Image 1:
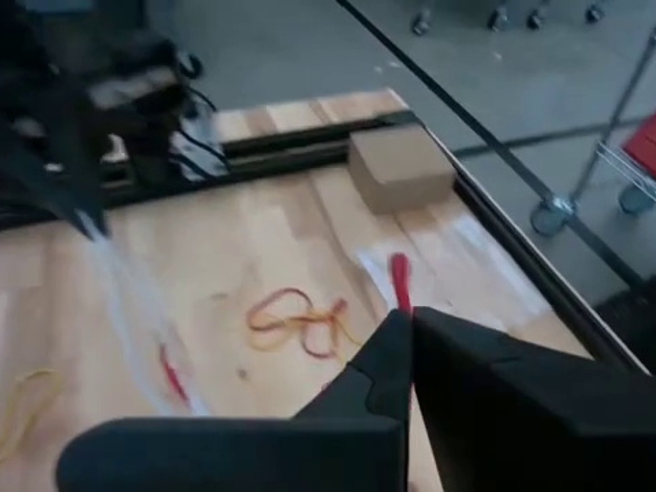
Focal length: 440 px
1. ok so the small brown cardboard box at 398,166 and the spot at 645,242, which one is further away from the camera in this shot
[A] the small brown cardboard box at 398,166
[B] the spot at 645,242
B
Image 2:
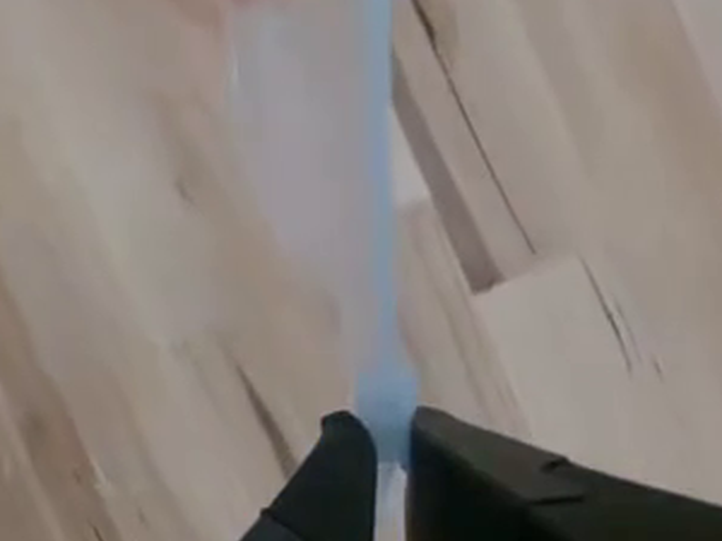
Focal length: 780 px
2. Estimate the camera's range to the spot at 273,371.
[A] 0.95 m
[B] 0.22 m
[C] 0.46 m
B
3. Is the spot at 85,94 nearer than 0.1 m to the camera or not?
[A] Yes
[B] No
B
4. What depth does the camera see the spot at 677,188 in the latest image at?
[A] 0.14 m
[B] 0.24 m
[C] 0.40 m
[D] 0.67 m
B
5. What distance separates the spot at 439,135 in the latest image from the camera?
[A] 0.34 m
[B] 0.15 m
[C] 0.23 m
C
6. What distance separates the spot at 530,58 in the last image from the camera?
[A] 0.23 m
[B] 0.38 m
A
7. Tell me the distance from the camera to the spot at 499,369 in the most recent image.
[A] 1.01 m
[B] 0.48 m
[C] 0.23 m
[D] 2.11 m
C
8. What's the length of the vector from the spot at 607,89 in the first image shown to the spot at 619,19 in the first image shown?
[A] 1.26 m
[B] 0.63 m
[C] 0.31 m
A
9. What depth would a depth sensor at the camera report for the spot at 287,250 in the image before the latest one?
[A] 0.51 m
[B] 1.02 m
A
